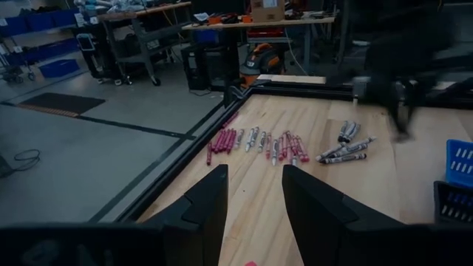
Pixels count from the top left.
| gripper centering move for the black basket at (x=452, y=196) | right 28 cm and down 13 cm |
| the black basket at (x=452, y=196) forward separation from the gripper tips along the gripper's axis | 18 cm |
| forward gap from the fingertips along the gripper's axis to the silvery-grey crayon at (x=338, y=146) | 36 cm |
| the silvery-grey crayon at (x=338, y=146) left/right of gripper | right |
